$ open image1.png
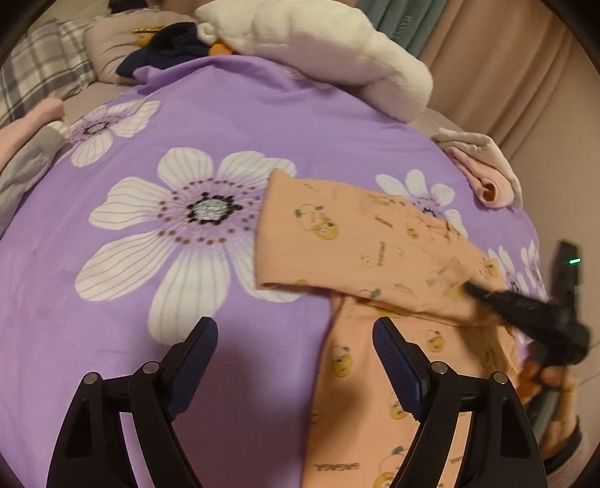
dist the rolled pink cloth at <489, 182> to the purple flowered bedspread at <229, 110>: 22.3 inches
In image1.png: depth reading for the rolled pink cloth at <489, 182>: 16.0 inches
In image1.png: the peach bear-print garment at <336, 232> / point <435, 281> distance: 5.5 inches
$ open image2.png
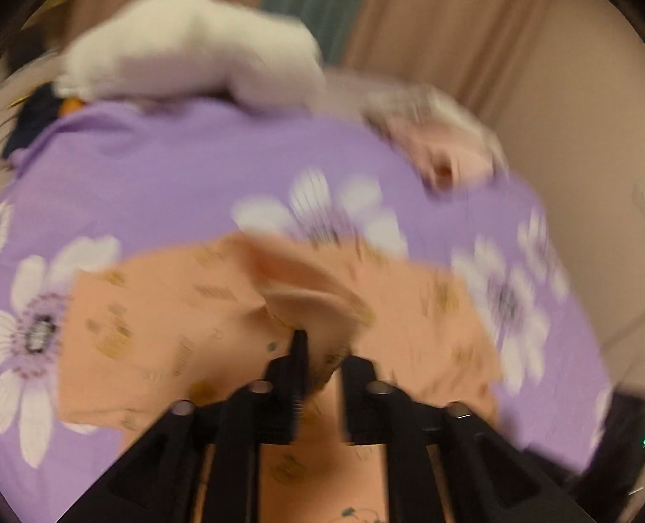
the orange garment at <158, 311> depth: 7.3 inches
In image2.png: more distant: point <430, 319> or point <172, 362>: point <430, 319>
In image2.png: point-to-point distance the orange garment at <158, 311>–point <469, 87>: 58.5 inches
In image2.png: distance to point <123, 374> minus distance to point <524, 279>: -9.3 inches
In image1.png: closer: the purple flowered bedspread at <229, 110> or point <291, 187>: point <291, 187>
